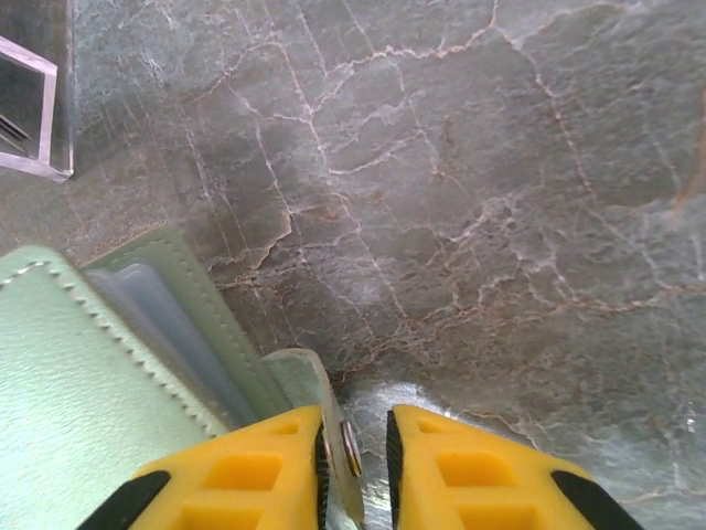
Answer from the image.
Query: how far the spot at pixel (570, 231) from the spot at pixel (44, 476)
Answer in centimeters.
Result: About 11 cm.
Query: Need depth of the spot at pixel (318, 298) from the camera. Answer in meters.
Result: About 0.11 m.
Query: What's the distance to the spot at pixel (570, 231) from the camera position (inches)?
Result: About 3 in.
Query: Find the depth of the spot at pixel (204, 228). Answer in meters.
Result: About 0.12 m.
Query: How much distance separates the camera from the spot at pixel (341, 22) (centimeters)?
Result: About 9 cm.
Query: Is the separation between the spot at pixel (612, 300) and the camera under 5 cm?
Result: Nope.
